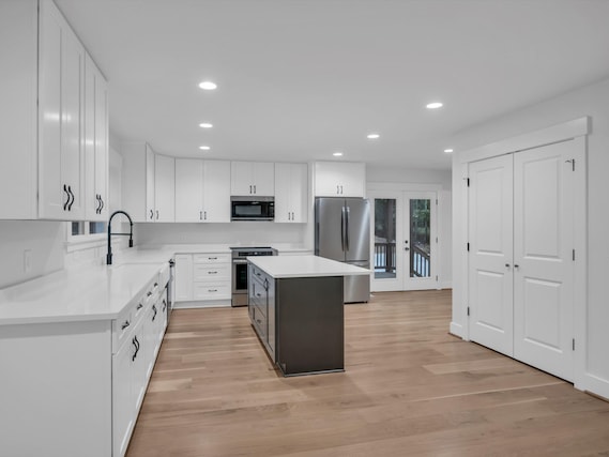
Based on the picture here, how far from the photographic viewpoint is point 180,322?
187 inches

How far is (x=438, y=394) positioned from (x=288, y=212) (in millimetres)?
4012

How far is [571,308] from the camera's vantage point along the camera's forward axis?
3.08 m

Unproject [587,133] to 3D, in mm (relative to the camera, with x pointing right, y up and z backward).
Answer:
(2157, 729, -2902)

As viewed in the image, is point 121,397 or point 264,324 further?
point 264,324

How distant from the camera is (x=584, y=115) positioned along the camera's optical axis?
9.68ft

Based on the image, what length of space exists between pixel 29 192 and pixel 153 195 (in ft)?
13.3

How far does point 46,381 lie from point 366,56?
248cm

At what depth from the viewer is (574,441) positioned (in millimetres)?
2262

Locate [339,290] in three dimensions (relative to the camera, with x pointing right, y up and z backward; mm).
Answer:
(302, -538, -3200)

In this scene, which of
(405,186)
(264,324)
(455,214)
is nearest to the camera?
(264,324)

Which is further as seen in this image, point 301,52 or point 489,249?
point 489,249

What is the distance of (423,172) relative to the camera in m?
7.22

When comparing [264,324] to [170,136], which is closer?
[264,324]

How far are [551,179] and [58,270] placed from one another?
4025mm

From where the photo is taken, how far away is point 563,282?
3.14 meters

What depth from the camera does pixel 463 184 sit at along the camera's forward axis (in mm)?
4173

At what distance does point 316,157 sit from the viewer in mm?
5899

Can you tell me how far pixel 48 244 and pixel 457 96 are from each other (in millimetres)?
3344

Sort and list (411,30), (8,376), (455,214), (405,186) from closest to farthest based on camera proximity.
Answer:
1. (8,376)
2. (411,30)
3. (455,214)
4. (405,186)

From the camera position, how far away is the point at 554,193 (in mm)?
3200

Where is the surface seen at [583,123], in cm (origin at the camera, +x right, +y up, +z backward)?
(215, 81, -292)

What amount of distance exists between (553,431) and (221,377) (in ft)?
7.76
